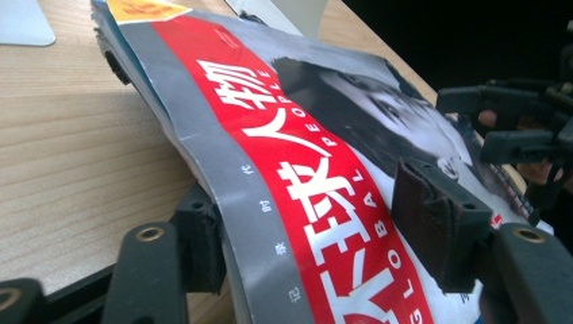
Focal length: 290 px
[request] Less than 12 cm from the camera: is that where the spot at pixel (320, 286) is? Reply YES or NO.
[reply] YES.
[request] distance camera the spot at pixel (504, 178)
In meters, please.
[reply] 0.219 m.
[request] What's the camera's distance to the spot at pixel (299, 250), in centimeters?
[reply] 7.8 cm.
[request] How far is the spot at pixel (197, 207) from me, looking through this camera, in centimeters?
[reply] 7.4 cm.
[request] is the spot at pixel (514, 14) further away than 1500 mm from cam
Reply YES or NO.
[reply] NO.
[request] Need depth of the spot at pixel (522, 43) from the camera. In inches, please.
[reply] 34.4 in.
